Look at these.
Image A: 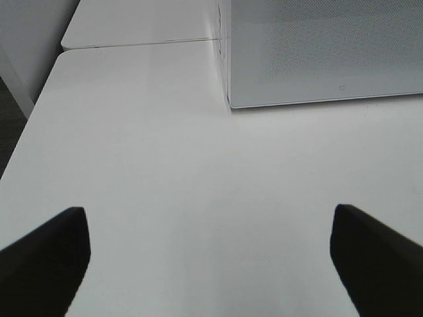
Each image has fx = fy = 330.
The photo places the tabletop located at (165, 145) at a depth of 48 centimetres.
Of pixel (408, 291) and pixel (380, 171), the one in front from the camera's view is pixel (408, 291).
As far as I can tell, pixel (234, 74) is 45 centimetres from the camera.
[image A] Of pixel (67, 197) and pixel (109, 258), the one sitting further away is pixel (67, 197).
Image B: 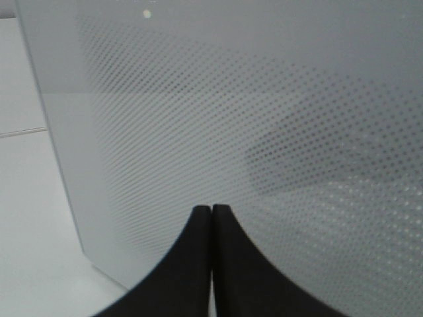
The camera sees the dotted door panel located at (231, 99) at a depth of 11 centimetres.
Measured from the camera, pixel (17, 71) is 57 centimetres away.
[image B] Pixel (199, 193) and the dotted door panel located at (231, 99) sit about 5 centimetres from each other.
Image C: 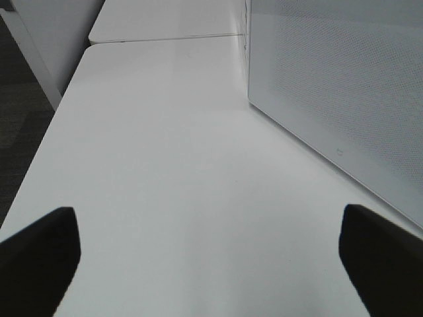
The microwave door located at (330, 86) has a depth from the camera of 37 centimetres.
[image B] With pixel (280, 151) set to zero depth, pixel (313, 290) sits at 2 centimetres.
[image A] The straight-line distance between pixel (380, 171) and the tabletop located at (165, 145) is 29 centimetres.
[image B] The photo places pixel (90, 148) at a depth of 16 centimetres.
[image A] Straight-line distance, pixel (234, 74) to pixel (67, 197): 28 centimetres.
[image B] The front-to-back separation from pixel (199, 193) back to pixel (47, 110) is 2 centimetres.
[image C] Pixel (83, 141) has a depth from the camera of 51 centimetres.
